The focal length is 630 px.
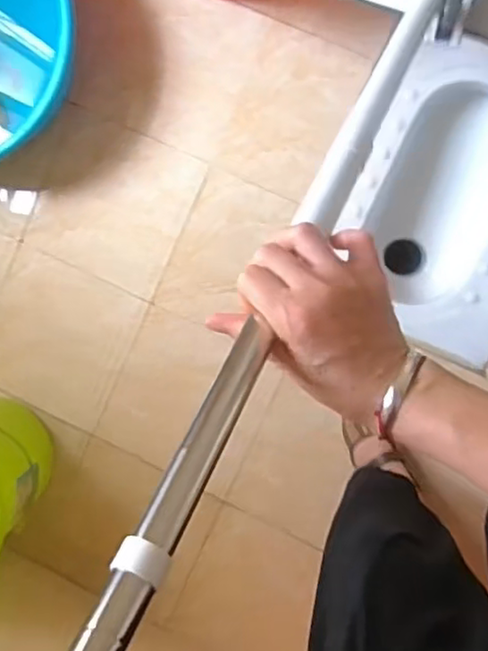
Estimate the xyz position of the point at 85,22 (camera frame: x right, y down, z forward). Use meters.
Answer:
(-0.315, -0.603, 1.221)

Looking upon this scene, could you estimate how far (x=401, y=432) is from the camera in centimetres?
36.7

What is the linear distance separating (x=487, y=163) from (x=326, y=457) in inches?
25.24

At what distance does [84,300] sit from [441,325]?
2.294ft

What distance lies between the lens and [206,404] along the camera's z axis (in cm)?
34.8

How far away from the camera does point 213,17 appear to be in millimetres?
1140

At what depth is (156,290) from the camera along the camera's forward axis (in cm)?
125.2

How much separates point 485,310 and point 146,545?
1.02 metres

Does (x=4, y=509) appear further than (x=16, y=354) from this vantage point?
No

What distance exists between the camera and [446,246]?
1247mm

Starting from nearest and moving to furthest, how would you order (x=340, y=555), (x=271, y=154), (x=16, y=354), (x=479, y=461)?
1. (x=479, y=461)
2. (x=340, y=555)
3. (x=271, y=154)
4. (x=16, y=354)

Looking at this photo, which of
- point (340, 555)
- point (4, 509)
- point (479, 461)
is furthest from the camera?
point (4, 509)

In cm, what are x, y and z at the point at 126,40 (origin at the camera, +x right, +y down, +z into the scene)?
(-23.5, -57.3, 123.4)

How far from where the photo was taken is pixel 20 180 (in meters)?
1.29

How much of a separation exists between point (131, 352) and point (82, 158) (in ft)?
1.38

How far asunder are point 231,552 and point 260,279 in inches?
38.20

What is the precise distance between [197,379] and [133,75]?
63.3cm

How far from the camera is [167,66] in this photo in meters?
1.20

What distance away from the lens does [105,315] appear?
126.6 centimetres

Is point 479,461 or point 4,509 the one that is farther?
point 4,509

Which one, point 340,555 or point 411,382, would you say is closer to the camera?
point 411,382

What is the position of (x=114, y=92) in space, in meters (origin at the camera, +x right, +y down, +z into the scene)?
(-0.267, -0.483, 1.277)

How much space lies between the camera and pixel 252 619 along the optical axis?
121.2 cm
